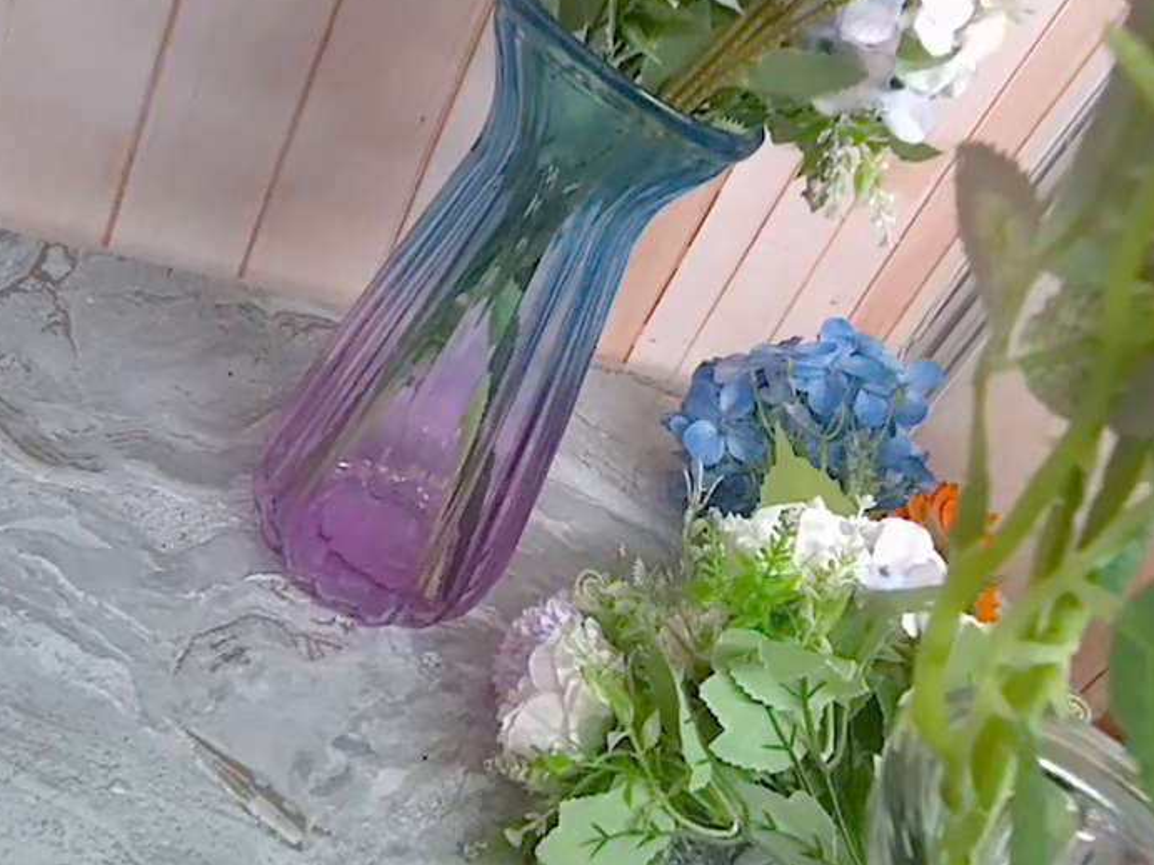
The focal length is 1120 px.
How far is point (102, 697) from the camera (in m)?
0.347
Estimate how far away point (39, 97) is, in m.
0.487
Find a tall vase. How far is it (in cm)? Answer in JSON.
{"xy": [439, 394], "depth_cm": 38.5}
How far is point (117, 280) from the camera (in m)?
0.499
